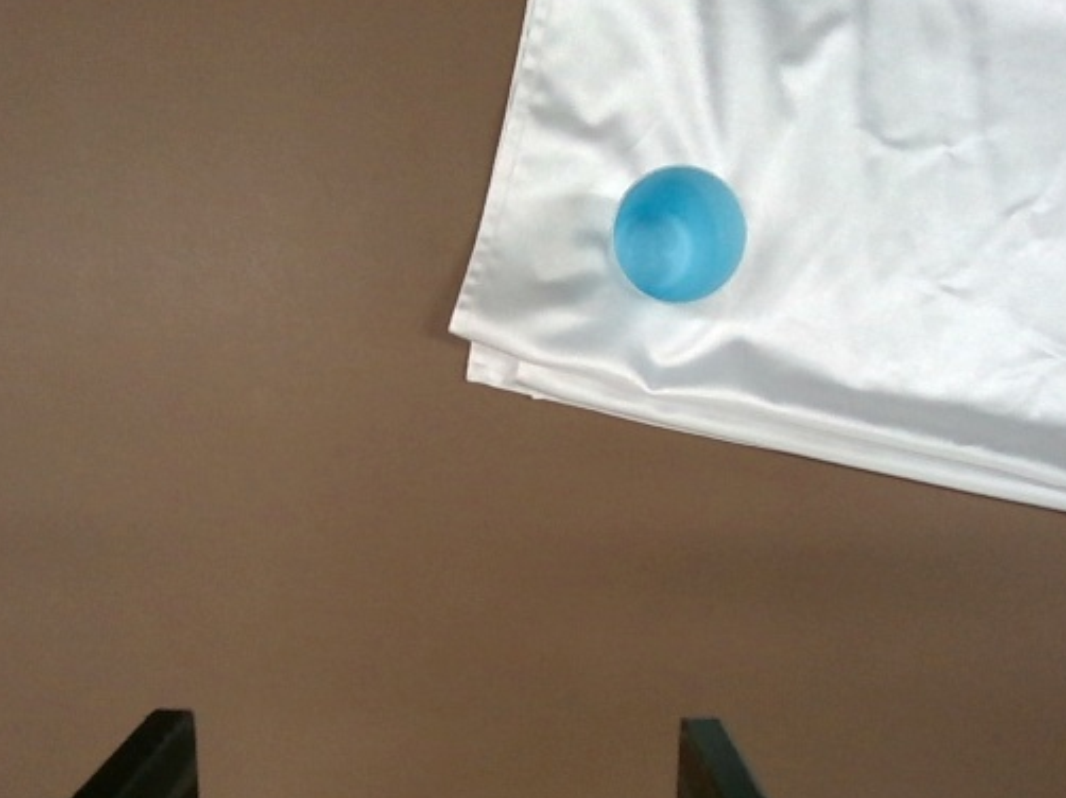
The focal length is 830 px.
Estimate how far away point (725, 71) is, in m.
0.521
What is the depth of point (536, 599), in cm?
57.0
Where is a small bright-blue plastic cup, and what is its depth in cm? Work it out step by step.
Pixel: (680, 232)
Endpoints: (680, 166), (680, 302)
Size in the image = 302 - 166 = 136 px
Real size ≈ 7.4 cm
Depth = focal length * real size / size in the image = 830 * 7.4 / 136 = 45.2 cm
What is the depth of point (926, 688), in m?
0.575
